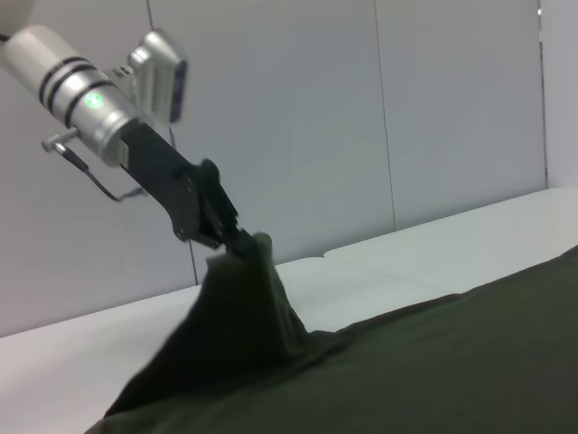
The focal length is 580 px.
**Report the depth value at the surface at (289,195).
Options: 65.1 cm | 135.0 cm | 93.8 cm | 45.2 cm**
93.8 cm

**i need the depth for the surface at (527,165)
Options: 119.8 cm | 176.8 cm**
119.8 cm

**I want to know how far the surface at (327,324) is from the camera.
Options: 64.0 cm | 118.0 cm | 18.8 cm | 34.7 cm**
64.0 cm

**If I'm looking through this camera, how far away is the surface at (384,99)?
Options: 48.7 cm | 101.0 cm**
101.0 cm

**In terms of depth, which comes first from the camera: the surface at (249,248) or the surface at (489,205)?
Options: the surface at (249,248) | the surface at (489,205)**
the surface at (249,248)

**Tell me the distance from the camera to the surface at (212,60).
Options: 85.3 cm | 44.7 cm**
85.3 cm

